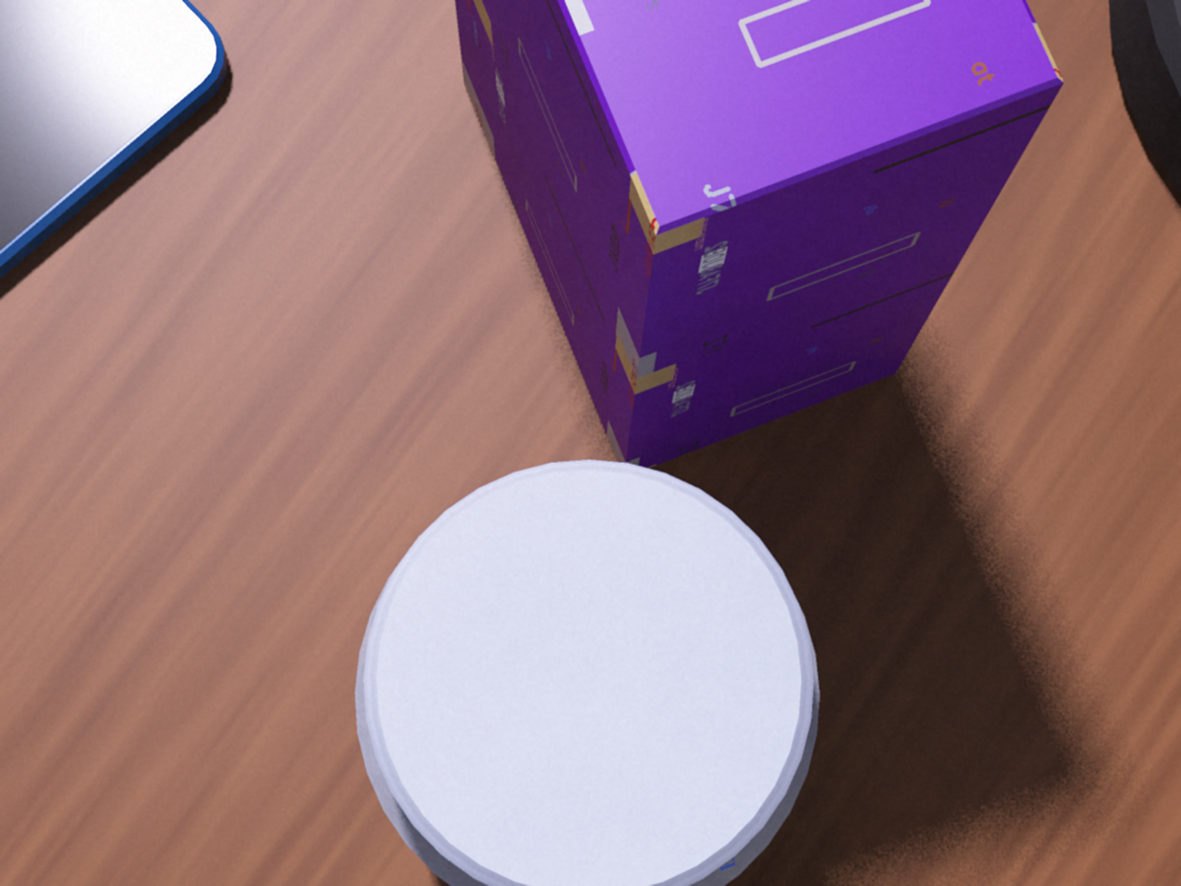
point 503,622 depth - 33.1 cm
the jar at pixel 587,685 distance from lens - 32.9 cm
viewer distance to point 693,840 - 32.4 cm
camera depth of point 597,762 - 32.6 cm
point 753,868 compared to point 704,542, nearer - point 704,542
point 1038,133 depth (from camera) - 48.4 cm
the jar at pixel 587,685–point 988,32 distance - 10.7 cm
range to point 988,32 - 31.5 cm
